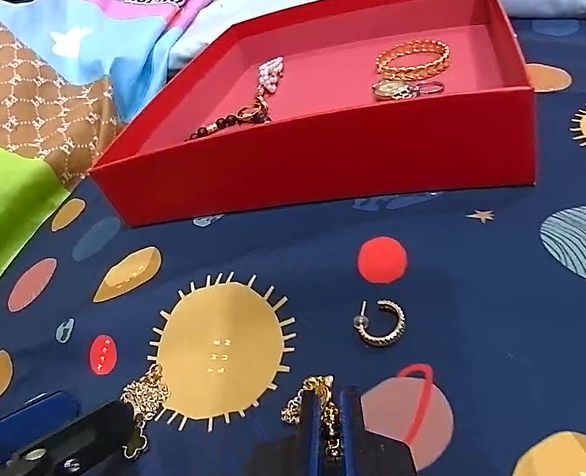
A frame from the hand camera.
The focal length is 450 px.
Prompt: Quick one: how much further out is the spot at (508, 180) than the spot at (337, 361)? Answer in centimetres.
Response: roughly 2.6 centimetres

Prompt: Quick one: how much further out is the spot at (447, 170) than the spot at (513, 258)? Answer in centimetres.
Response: roughly 3.4 centimetres

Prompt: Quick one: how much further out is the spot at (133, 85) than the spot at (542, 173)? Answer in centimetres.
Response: roughly 27.8 centimetres

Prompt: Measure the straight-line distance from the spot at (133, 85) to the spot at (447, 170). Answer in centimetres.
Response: roughly 39.2 centimetres

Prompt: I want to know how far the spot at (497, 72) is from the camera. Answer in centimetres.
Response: roughly 27.2 centimetres

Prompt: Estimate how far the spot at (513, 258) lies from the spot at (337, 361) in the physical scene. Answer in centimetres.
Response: roughly 7.7 centimetres

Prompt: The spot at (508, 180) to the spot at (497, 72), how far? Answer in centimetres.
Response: roughly 12.8 centimetres

